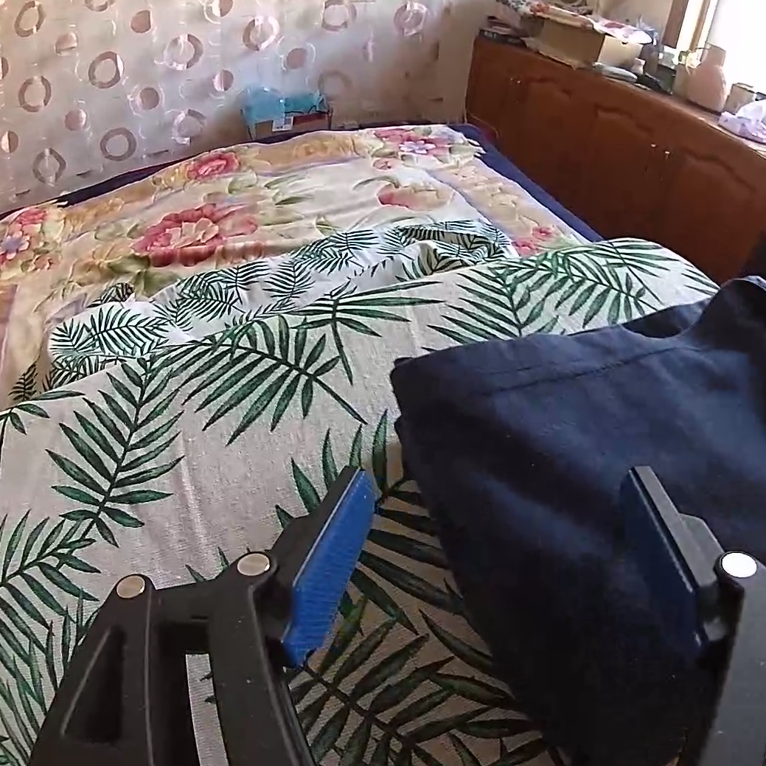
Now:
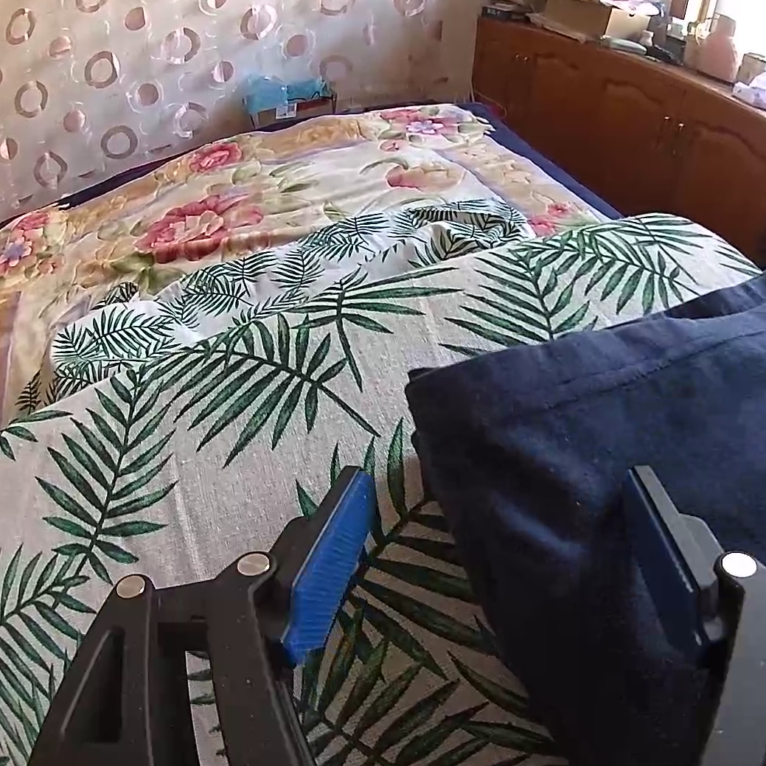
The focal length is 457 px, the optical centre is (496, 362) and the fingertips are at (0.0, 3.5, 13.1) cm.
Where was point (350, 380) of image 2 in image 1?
[342, 375]
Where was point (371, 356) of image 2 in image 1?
[362, 355]
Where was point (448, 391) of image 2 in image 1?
[427, 375]
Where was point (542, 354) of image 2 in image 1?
[506, 347]
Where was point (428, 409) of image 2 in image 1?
[410, 392]
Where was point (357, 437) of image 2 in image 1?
[347, 424]
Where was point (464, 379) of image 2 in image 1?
[440, 365]
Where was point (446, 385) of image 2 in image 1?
[426, 370]
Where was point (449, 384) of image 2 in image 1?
[428, 370]
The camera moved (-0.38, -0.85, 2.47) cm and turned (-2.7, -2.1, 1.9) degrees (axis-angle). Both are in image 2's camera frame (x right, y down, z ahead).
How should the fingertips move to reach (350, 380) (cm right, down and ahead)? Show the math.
Match in image 1: (342, 375)
Lens distortion: small
With the camera's turn undone = (342, 375) rotated by (2.7, 2.1, -1.9) degrees = (361, 358)
Parallax in y = 358 − 380 = -22 px
Pixels from centre = 358 − 362 = -4 px
Depth = (focal length × move down − pixels from centre × move ahead) ÷ parallax = (457 × (-0.85) − (-4) × 2.47) ÷ (-22) = (-388.45 − (-9.88)) ÷ (-22) = -378.57 ÷ (-22) = 17.2 cm
Right of the camera ≈ -5.7 cm
Down from the camera ≈ 0.7 cm
From the fingertips = (right, down, depth) − fingertips = (-5.7, 0.7, 17.2) − (0.0, 3.5, 13.1) = (-5.7, -2.8, 4.1) cm
Would closing now pinch that exact spot? no
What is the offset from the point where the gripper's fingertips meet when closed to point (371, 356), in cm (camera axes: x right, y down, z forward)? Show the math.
Match in image 1: (362, 355)
Lens distortion: small
With the camera's turn undone = (362, 355) rotated by (2.7, 2.1, -1.9) degrees = (379, 338)
Parallax in y = 338 − 356 = -18 px
Pixels from centre = 338 − 362 = -24 px
Depth = (focal length × move down − pixels from centre × move ahead) ÷ parallax = (457 × (-0.85) − (-24) × 2.47) ÷ (-18) = (-388.45 − (-59.28)) ÷ (-18) = -329.17 ÷ (-18) = 18.3 cm
Right of the camera = (x − centre x) × depth ÷ focal length = (371 − 496) × 18.3 ÷ 457 = -5.0 cm
Down from the camera = (y − centre y) × depth ÷ focal length = (356 − 362) × 18.3 ÷ 457 = -0.2 cm
From the fingertips = (right, down, depth) − fingertips = (-5.0, -0.2, 18.3) − (0.0, 3.5, 13.1) = (-5.0, -3.7, 5.2) cm
Would closing now pinch that exact spot? no
